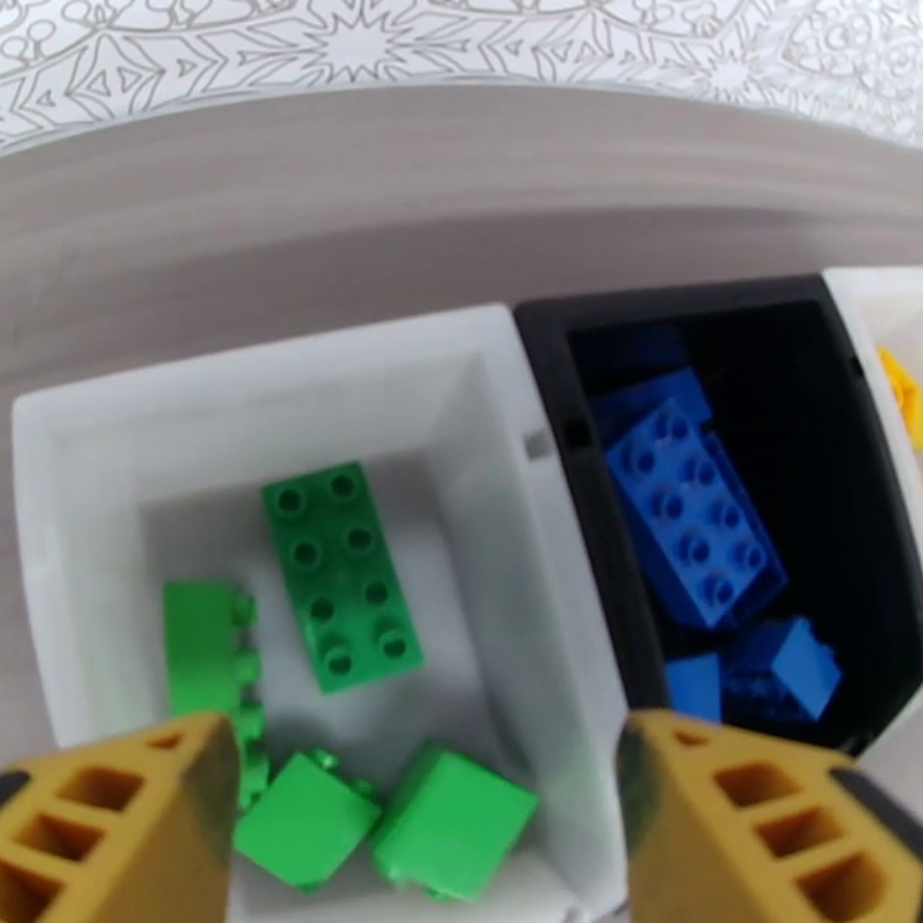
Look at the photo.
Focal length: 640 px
> L/R offset to the white bin located at (x=143, y=469) from the tips? Reply in plain English.
7.6 centimeters to the left or so.
> L/R offset to the green brick located at (x=345, y=594) from the tips? Reply in plain English.
2.2 centimeters to the left or so.
> L/R offset to the black bin located at (x=767, y=348) from the tips? Reply in plain English.
12.1 centimeters to the right or so.
> Does the TCP fall short of the black bin located at (x=767, y=348) after 20 centimeters along its heading? True or false?
False.
> Along the tool's pointing axis, how far past the tip is the green brick located at (x=345, y=594)? Reply in plain English.
Looks like 7.9 centimeters.
> Question for the scene: gripper goes 10 centimeters ahead in its facing direction — is the white bin located at (x=143, y=469) still beyond it? True or false?
False.
